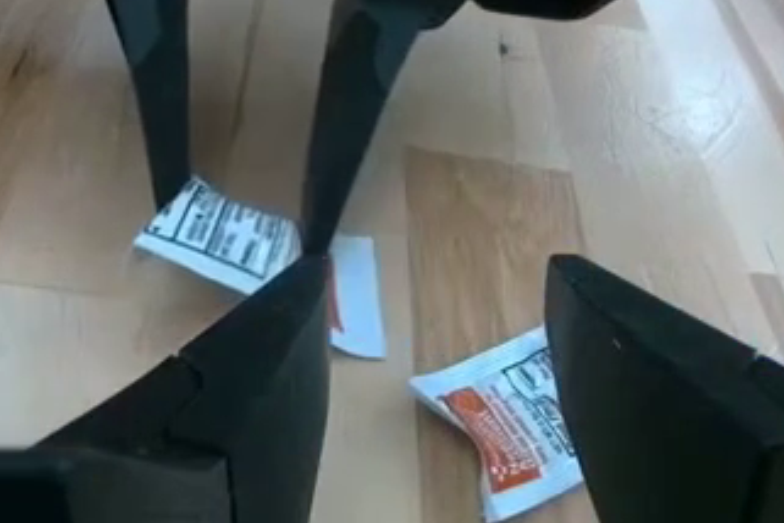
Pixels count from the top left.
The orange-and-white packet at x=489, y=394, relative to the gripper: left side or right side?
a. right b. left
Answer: a. right
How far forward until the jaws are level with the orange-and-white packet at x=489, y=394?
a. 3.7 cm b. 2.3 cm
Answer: a. 3.7 cm
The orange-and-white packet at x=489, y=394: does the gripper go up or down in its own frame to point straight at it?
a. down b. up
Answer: a. down
